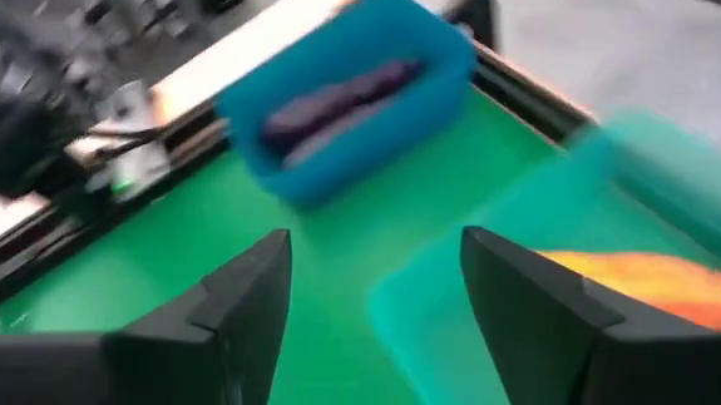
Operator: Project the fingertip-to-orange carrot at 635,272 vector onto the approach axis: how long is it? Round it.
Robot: 0.09 meters
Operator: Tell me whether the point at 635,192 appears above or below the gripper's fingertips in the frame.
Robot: above
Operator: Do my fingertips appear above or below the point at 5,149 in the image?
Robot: below
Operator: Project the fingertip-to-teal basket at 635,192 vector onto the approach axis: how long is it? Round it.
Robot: 0.14 meters
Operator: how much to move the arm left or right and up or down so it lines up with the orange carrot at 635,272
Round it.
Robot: right: 0.16 meters, down: 0.07 meters
